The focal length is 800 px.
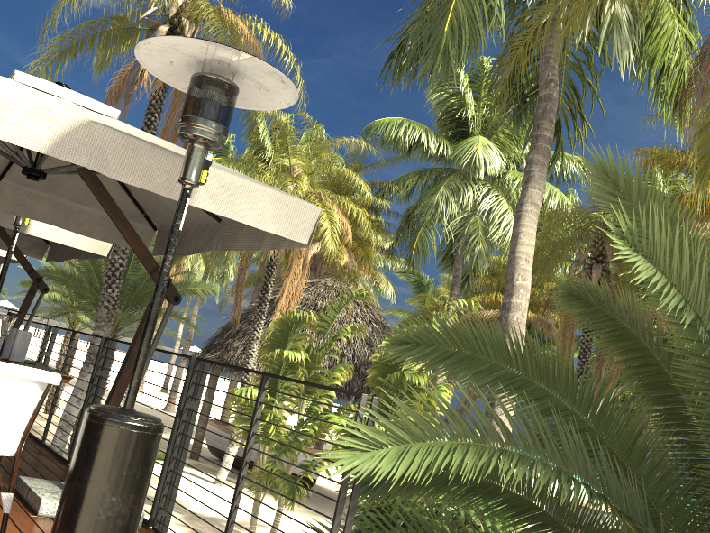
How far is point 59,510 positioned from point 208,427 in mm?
23778

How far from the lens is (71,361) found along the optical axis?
26602 mm

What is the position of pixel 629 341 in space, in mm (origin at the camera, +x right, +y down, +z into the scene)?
(1747, 475, 5161)

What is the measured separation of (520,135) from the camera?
28.4 m

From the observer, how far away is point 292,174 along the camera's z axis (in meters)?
21.5

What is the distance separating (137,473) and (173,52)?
1.66m

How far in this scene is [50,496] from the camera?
4.32 meters

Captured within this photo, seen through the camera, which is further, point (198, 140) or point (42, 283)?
point (42, 283)

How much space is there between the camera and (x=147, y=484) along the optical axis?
303 centimetres

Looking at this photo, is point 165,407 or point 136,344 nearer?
point 136,344

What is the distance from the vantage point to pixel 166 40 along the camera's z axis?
3081 millimetres

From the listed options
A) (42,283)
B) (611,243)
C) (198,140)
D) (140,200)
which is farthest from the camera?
(611,243)

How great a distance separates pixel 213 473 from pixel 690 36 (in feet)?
53.5

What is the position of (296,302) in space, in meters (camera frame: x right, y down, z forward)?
(-1.53, 0.94, 20.95)

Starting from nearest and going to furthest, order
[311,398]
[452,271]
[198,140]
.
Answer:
[198,140] → [311,398] → [452,271]

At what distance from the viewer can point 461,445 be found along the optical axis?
10.9ft

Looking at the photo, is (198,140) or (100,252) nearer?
(198,140)

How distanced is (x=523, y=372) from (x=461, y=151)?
21.9 metres

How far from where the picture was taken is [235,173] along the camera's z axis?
4.08 metres

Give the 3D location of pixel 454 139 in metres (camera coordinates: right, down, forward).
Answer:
(3.70, -4.74, 29.74)

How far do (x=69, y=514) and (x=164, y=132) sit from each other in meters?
15.1

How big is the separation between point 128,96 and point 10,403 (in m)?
17.1

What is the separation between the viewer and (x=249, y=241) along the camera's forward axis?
474cm
